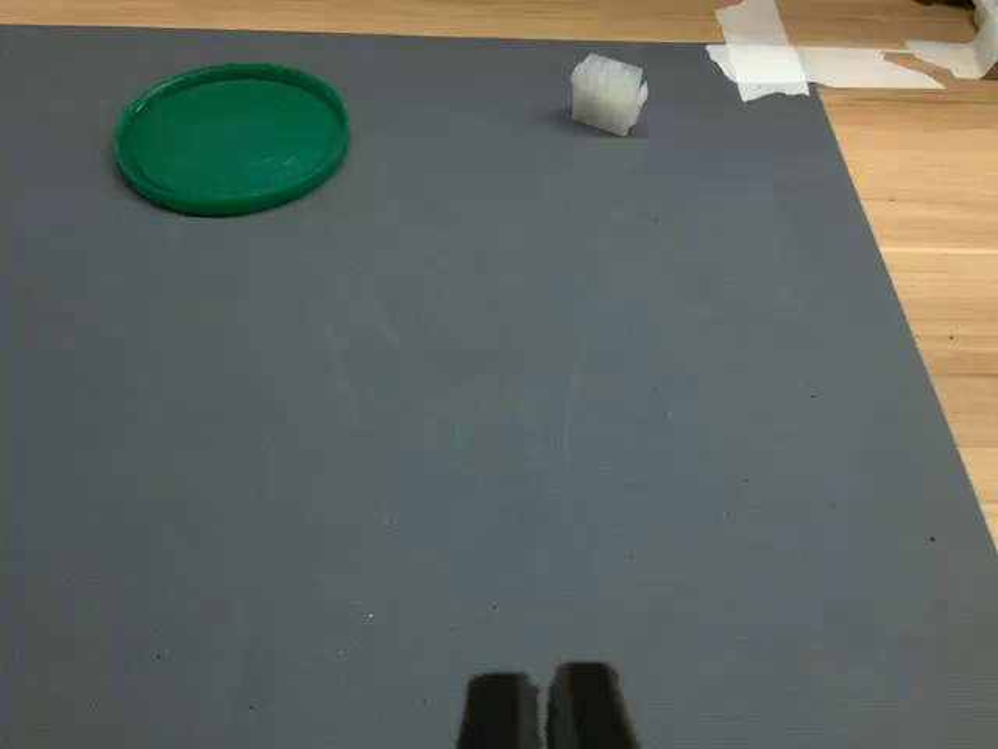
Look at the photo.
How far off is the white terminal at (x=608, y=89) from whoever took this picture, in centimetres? Approx. 37.7 cm.
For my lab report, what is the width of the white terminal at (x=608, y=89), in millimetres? Approx. 30 mm.
